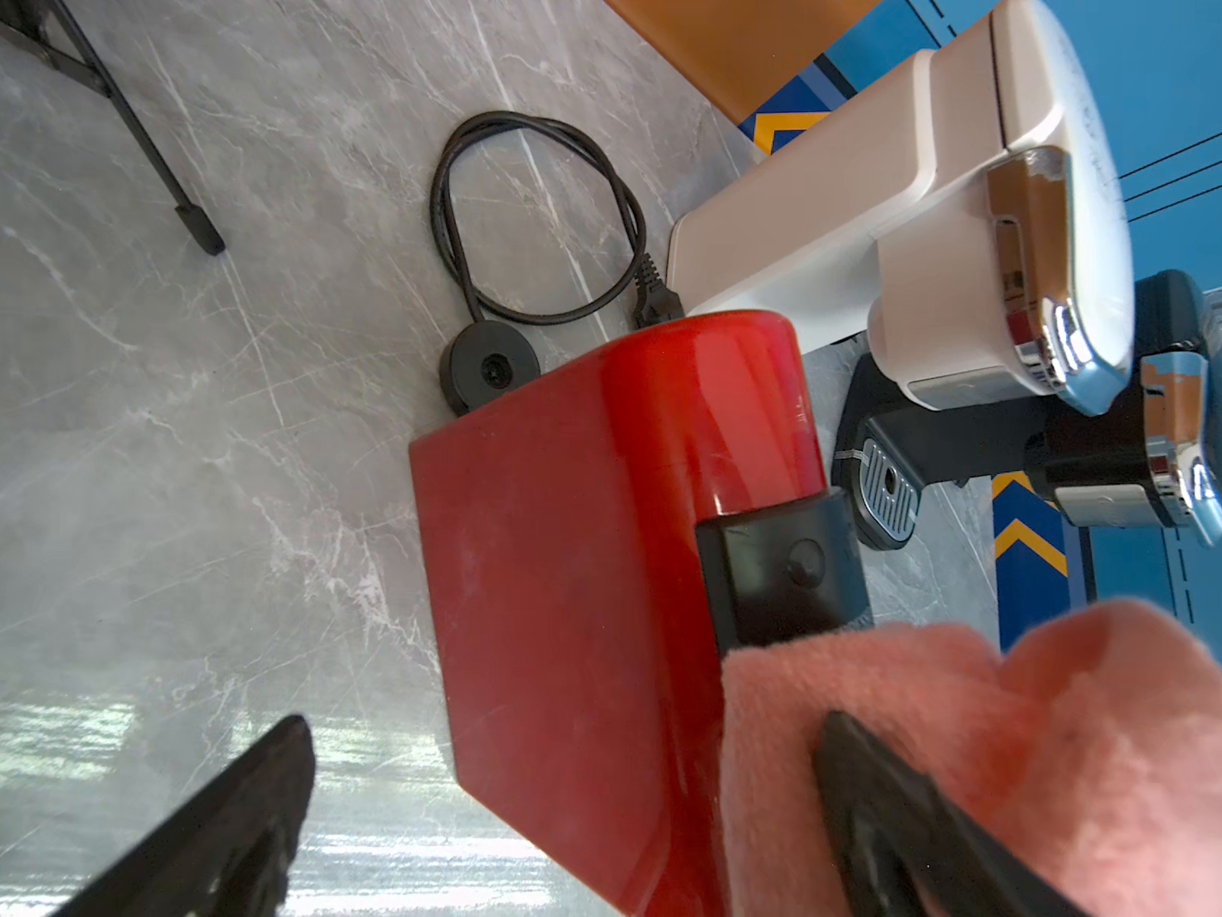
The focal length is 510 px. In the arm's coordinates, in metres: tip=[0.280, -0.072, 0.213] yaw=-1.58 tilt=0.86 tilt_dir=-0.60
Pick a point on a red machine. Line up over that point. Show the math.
Red machine: at (565, 570)
Where the gripper would land: (354, 634)
Gap right in the picture ~ 0.045 m
Gap up in the picture ~ 0.028 m
Picture right, in the arm's axes = (cos(yaw), sin(yaw)) = (cos(-1.58), sin(-1.58)) = (-0.009, -1.000)
Picture up, in the arm's axes = (-sin(yaw), cos(yaw)) = (1.000, -0.009)
Move = gap right * picture right + gap up * picture up = 0.045 * (-0.009, -1.000) + 0.028 * (1.000, -0.009) = (0.028, -0.045) m
Target = tip + move = (0.280, -0.072) + (0.028, -0.045) = (0.308, -0.117) m
Length of the move = sqrt(0.028**2 + (-0.045)**2) = 0.053 m
Lined up before moving (within 0.02 m)? 0.053 >= 0.02, so no
